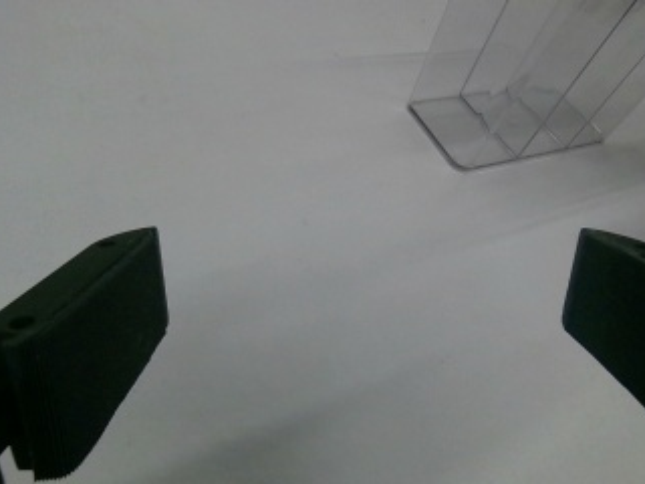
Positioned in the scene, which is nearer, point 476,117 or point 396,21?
point 476,117

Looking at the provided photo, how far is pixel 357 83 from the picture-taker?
26.2cm

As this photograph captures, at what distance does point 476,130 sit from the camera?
0.22 metres

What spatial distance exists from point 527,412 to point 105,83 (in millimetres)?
241

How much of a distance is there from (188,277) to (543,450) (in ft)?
0.47

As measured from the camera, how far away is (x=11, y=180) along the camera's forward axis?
177 millimetres

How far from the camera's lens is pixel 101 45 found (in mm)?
238

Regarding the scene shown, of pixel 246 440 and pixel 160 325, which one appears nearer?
pixel 160 325

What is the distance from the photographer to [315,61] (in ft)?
0.88

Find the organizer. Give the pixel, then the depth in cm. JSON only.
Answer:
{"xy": [535, 91], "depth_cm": 19.7}

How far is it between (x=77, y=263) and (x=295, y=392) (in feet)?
0.30

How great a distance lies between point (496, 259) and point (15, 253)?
0.20 m

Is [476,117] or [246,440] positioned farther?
[476,117]

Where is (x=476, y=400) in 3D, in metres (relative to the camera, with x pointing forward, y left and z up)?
(0.158, -0.056, -0.058)

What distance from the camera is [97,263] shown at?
0.07 m

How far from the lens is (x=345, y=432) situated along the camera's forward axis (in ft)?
0.47

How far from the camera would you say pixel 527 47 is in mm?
179

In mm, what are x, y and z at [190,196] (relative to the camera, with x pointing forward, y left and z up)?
(189, 56, 19)
